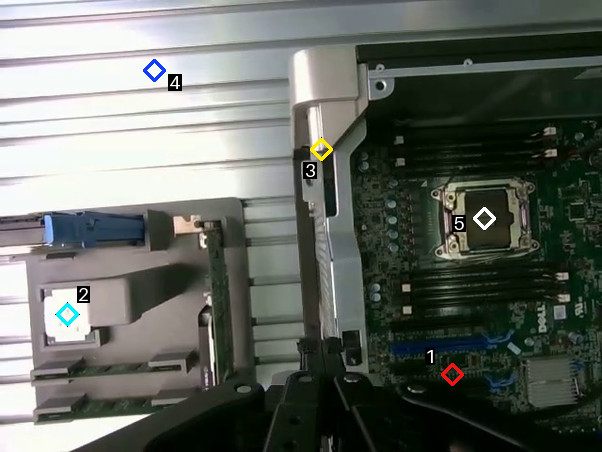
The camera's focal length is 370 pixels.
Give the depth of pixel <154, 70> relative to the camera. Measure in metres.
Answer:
0.372 m
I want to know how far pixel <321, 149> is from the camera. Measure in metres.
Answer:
0.213 m
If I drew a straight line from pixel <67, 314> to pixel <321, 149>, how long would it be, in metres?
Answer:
0.296 m
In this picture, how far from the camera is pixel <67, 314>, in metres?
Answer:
0.347 m
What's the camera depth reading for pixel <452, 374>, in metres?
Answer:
0.356 m
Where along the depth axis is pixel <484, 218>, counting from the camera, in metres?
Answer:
0.355 m
